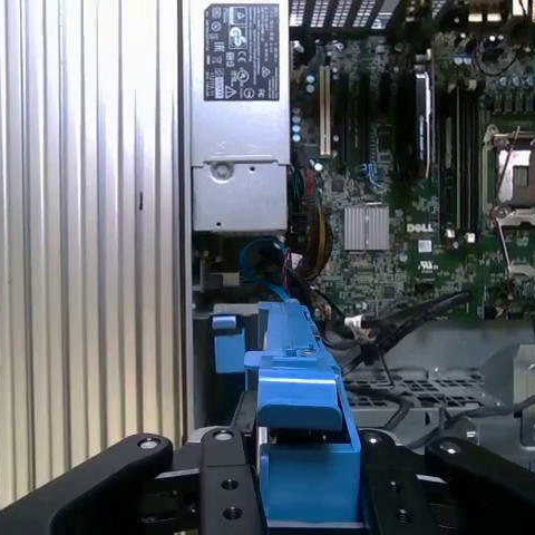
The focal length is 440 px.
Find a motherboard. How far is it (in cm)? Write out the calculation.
Location: (455, 156)
Opposite edges: (449, 30), (449, 291)
Apparent size = 291 - 30 = 261 px
True size: about 25.3 cm
Depth = focal length * true size / apparent size = 440 * 25.3 / 261 = 42.7 cm
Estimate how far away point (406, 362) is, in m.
0.46
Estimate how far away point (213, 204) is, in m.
0.29
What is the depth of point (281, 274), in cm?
36.5
